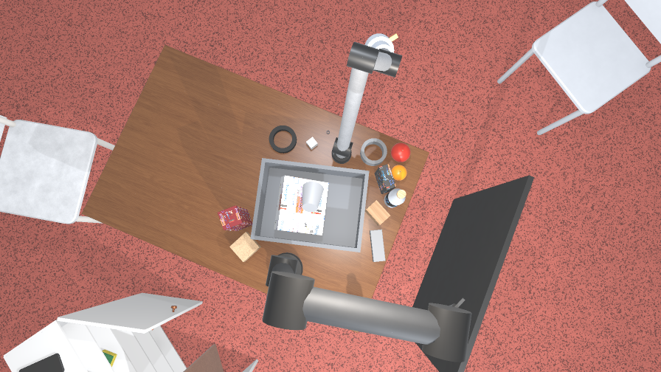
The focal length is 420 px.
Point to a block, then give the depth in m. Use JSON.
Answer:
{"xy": [377, 245], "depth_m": 1.593}

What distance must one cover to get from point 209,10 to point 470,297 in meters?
2.170

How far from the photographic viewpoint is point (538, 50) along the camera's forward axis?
202.8cm

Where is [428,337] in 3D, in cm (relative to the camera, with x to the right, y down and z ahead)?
(21.0, 32.6, 90.0)

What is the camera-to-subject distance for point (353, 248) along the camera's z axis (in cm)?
151.1

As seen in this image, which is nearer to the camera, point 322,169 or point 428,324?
point 428,324

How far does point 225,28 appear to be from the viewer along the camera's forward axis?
252.6cm

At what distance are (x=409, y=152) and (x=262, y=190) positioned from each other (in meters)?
0.579

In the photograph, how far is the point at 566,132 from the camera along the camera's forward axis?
245.0 centimetres

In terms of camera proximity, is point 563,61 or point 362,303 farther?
point 563,61

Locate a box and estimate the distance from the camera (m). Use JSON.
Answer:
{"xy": [385, 178], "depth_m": 1.504}

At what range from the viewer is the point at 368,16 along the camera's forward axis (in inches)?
99.88

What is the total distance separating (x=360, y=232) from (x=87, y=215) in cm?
107.1

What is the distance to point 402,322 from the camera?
2.929 ft

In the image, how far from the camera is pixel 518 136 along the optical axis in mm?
2446

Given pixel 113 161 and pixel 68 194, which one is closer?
pixel 113 161

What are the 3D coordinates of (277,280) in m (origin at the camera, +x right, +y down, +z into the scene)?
(-0.111, 0.197, 0.869)

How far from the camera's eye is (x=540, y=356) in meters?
2.292

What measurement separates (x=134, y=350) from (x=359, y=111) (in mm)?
1713
